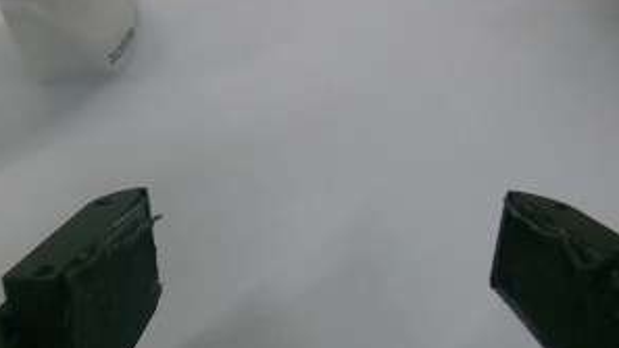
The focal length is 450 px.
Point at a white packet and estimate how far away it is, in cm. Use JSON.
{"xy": [69, 13], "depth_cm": 16.1}
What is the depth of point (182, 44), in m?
0.205
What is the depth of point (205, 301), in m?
0.142
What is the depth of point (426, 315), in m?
0.149
